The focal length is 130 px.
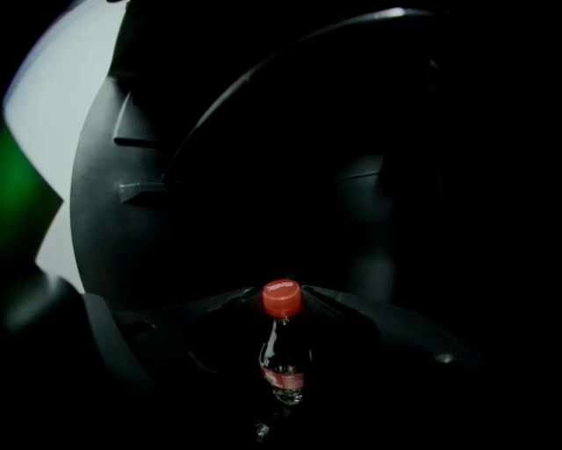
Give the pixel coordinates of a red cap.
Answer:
(283, 297)

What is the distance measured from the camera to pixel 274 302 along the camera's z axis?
0.291ft

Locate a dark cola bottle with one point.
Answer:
[283, 355]

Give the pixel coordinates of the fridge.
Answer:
[351,177]
